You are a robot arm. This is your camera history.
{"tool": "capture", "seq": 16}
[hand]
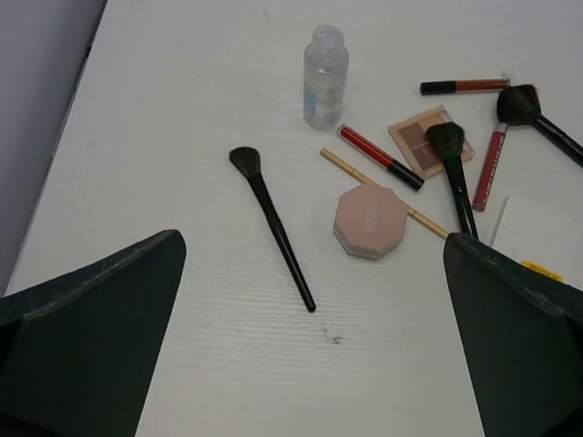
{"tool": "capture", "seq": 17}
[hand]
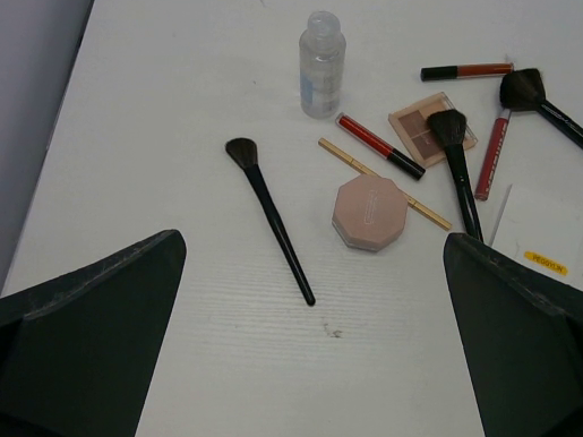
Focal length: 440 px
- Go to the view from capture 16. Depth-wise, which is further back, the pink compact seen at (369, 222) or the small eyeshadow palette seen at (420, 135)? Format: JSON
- {"estimate": "small eyeshadow palette"}
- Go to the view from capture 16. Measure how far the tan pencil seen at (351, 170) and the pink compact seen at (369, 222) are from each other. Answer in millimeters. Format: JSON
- {"estimate_mm": 69}
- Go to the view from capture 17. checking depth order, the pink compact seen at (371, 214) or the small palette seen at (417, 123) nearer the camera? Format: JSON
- {"estimate": "pink compact"}
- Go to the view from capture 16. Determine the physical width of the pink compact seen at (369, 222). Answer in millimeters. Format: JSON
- {"estimate_mm": 62}
